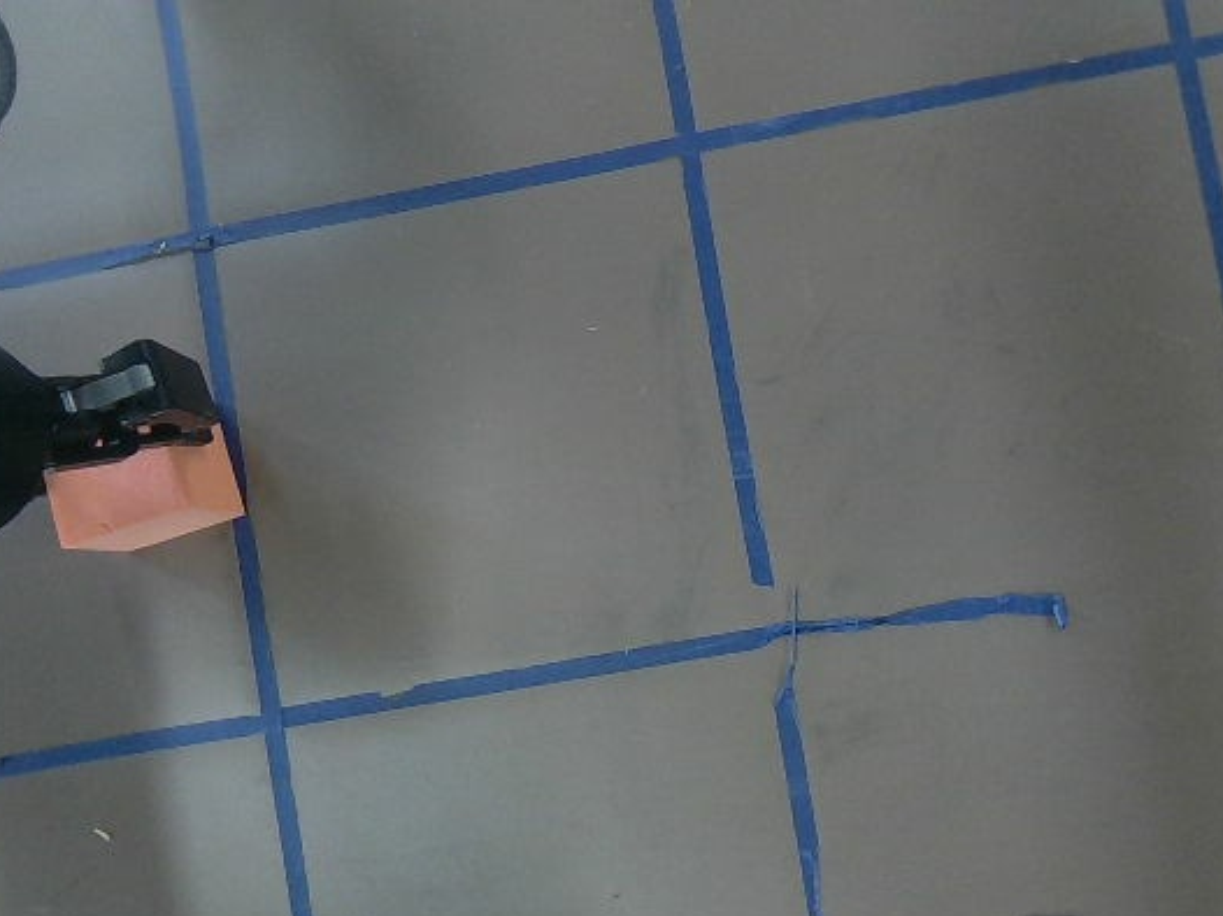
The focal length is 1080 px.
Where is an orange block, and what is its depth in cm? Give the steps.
Location: (152, 498)
Edges: (54, 521), (234, 473)
Apparent span = √((234 - 54)² + (521 - 473)²) = 186 px
True span ≈ 7.8 cm
Depth = focal length × true span / apparent span = 1080 × 7.8 / 186 = 45.3 cm
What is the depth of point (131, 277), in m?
0.524
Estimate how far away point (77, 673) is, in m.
0.521
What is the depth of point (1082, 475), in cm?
49.3
